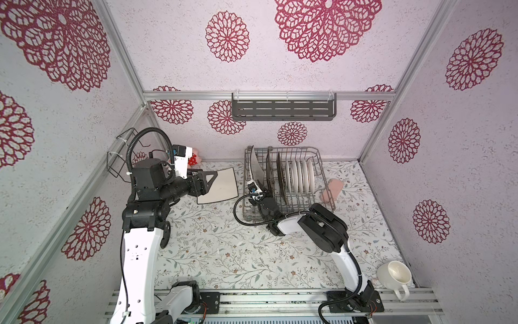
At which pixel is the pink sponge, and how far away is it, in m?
(335, 186), 1.096 m
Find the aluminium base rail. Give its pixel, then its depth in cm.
(238, 303), 76.5 cm
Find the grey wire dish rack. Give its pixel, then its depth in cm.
(292, 193), 107.7 cm
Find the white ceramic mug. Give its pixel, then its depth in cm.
(395, 275), 81.6 cm
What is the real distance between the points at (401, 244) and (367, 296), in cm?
45.3
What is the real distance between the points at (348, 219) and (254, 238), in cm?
47.1
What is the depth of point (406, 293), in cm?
71.8
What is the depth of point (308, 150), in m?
1.200
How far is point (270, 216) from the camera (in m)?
0.793
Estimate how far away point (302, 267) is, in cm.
84.0
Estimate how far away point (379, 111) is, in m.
1.041
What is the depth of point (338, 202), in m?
1.046
